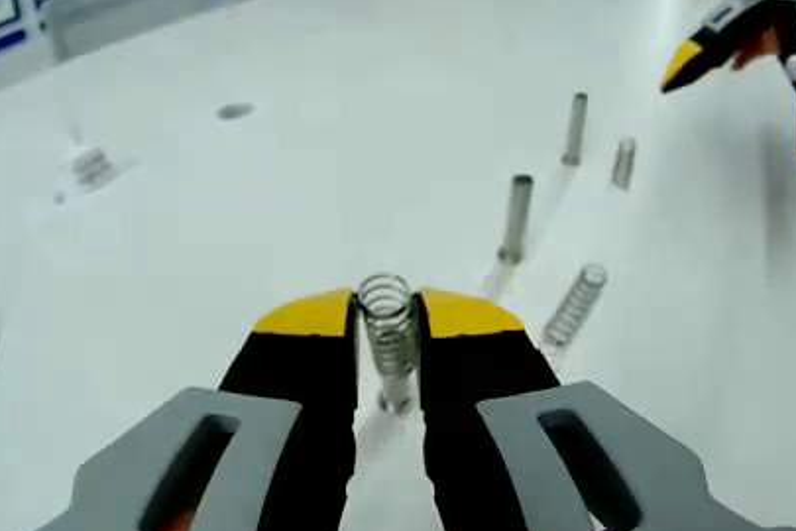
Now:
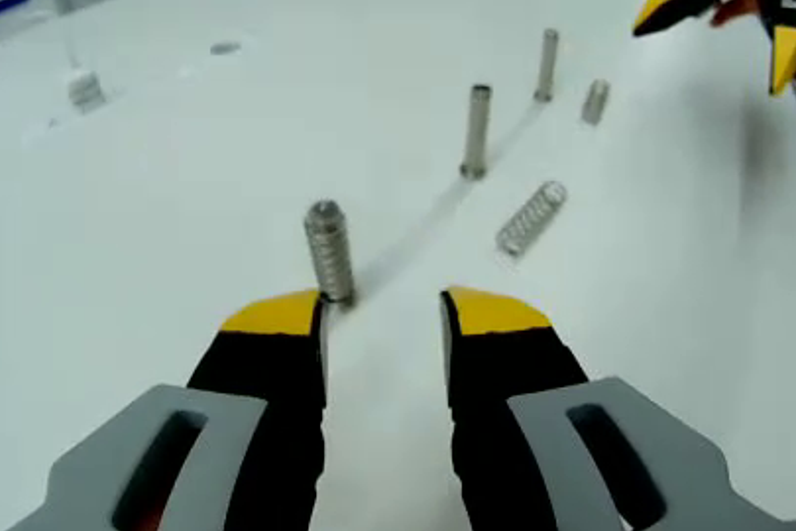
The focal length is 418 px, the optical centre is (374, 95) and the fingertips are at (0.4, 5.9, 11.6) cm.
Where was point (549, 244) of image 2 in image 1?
[592, 327]
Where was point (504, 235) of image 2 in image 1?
[550, 328]
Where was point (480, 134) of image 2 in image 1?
[520, 225]
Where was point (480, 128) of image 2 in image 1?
[520, 220]
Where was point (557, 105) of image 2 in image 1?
[585, 167]
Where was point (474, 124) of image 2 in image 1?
[514, 216]
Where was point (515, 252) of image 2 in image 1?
[562, 342]
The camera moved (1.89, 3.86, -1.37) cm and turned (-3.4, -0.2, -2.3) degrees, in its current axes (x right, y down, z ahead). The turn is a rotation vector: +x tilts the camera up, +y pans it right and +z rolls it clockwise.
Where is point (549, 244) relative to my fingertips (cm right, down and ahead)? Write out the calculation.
Same point in image 1: (592, 327)
Lens distortion: too large to triangulate
Estimated depth ≈ 19.2 cm
Right of the camera ≈ 9.0 cm
Down from the camera ≈ 7.6 cm
Offset = (right, down, depth) - fingertips = (9.0, 7.6, 19.2) - (0.4, 5.9, 11.6) = (8.6, 1.7, 7.6) cm
If I closed now, would that point be between the fingertips? no
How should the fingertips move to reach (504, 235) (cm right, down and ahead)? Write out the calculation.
Same point in image 1: (550, 328)
Lens distortion: too large to triangulate
Estimated depth ≈ 19.2 cm
Right of the camera ≈ 6.4 cm
Down from the camera ≈ 6.9 cm
Offset = (right, down, depth) - fingertips = (6.4, 6.9, 19.2) - (0.4, 5.9, 11.6) = (6.0, 1.0, 7.6) cm
If I closed now, would that point be between the fingertips? no
